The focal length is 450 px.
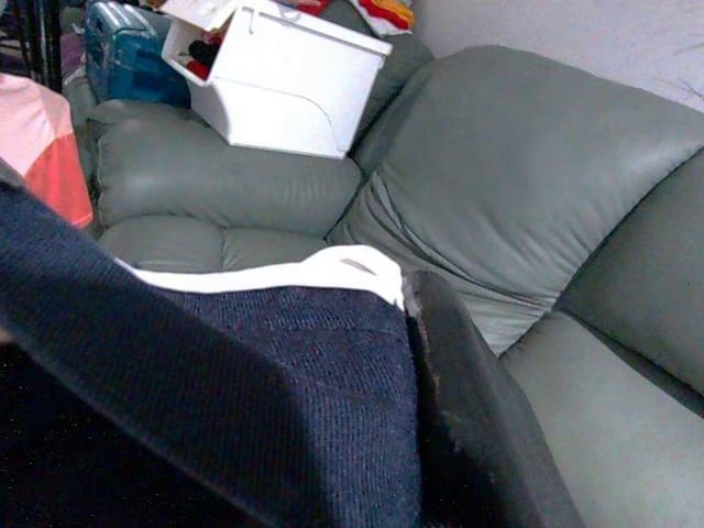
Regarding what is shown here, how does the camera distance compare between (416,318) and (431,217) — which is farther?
(431,217)

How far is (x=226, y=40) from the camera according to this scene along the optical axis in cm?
81.8

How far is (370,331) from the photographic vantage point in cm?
7.0

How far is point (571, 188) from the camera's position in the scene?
0.717 metres

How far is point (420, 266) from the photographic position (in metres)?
0.843

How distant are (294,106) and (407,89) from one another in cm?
29.7

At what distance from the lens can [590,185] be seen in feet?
2.321

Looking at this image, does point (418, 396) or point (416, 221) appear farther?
point (416, 221)

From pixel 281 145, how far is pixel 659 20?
2.572 ft

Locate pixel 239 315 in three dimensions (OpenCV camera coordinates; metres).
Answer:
(-0.019, 0.010, 0.075)

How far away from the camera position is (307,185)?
999mm

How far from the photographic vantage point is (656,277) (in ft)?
2.105

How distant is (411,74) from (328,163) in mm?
363

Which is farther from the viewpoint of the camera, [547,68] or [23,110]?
[547,68]

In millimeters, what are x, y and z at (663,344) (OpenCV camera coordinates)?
(449, 125, 625)

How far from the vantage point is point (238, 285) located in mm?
81
